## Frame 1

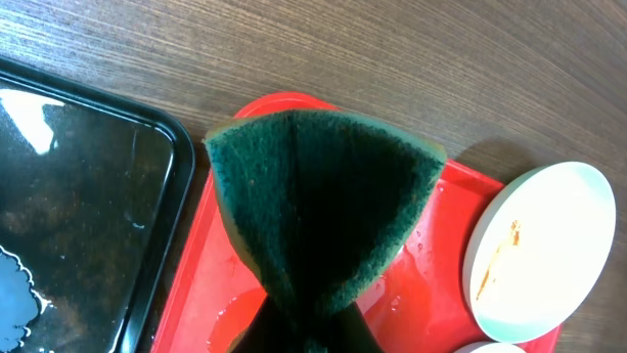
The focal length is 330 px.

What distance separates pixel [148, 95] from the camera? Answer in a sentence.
The depth is 19.7 centimeters.
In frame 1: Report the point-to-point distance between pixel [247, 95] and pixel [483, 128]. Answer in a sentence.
It comes to 21.7 centimeters.
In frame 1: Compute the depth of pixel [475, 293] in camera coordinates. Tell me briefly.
Depth: 31.5 centimeters.
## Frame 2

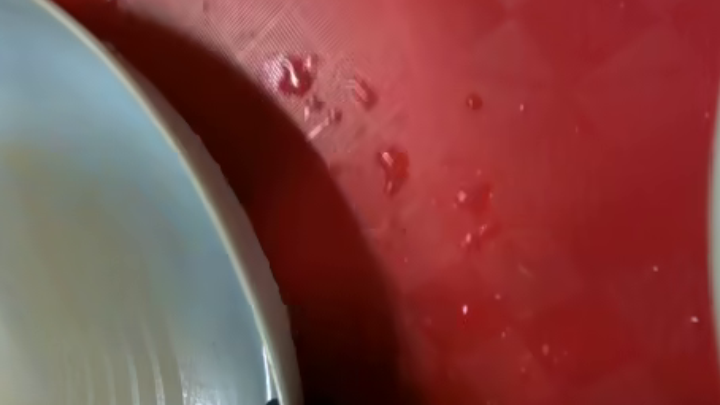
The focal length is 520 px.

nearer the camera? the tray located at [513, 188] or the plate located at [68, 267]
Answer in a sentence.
The tray is closer to the camera.
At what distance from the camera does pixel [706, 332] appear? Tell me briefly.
Depth: 7.3 centimeters.
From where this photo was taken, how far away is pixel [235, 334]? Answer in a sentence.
The depth is 9.5 centimeters.
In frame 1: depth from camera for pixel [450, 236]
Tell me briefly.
Approximately 30.1 centimeters.
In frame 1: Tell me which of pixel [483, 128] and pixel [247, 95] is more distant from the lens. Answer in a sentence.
That would be pixel [483, 128].
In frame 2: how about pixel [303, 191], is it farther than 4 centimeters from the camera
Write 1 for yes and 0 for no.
1
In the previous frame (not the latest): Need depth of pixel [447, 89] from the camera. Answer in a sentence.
Pixel [447, 89] sits about 28.2 centimeters away.
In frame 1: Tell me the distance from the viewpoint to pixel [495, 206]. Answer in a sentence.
That's 28.8 centimeters.
